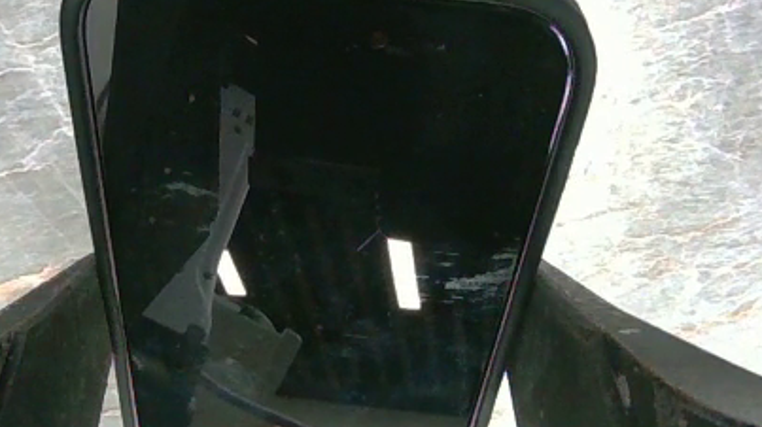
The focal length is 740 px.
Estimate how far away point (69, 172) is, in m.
0.154
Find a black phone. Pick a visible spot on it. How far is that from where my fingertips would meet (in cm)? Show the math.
Where the fingertips would meet: at (310, 271), depth ≈ 14.9 cm
Black phone: at (318, 252), depth ≈ 11.9 cm
Ahead = object depth - fingertip depth = 11.9 - 14.9 = -3.0 cm
Right of the fingertips ≈ 0.2 cm
Down from the fingertips ≈ -0.7 cm
Distance = sqrt(ahead^2 + right^2 + down^2) = sqrt((-3.0)^2 + 0.2^2 + (-0.7)^2) = 3.1 cm
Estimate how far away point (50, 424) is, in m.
0.107
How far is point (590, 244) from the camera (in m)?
0.156
